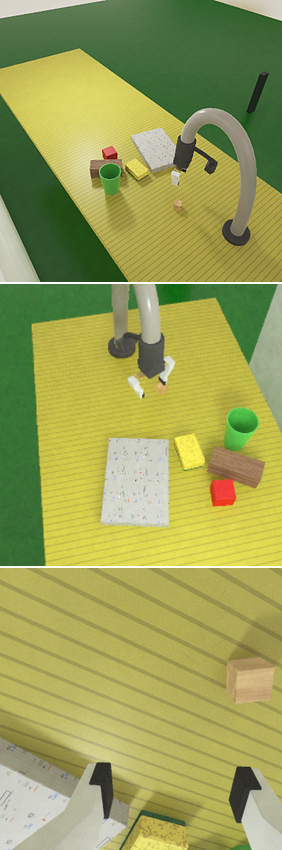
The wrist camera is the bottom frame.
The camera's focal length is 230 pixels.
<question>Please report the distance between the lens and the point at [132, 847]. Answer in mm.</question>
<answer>It's roughly 245 mm from the lens.</answer>
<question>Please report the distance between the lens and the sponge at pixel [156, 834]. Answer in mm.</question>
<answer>It's roughly 240 mm from the lens.</answer>
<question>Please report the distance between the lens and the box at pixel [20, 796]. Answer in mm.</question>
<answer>It's roughly 221 mm from the lens.</answer>
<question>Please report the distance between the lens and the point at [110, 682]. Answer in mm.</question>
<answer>It's roughly 190 mm from the lens.</answer>
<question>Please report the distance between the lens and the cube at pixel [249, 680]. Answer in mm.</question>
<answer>It's roughly 156 mm from the lens.</answer>
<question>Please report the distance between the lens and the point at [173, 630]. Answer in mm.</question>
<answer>It's roughly 168 mm from the lens.</answer>
